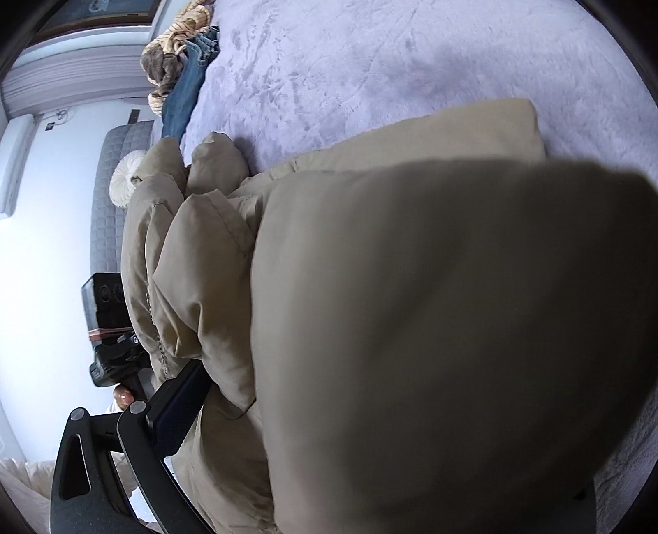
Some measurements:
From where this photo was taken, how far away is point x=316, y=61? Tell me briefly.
Looks like 4.7 in.
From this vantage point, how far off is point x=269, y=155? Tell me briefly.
Point x=269, y=155 sits about 7.0 in away.
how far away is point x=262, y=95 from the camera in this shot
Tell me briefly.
The depth is 6.9 in.
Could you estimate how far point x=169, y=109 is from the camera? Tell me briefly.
Roughly 20.6 in from the viewpoint.
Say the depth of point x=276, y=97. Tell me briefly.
It's roughly 6.2 in from the lens.
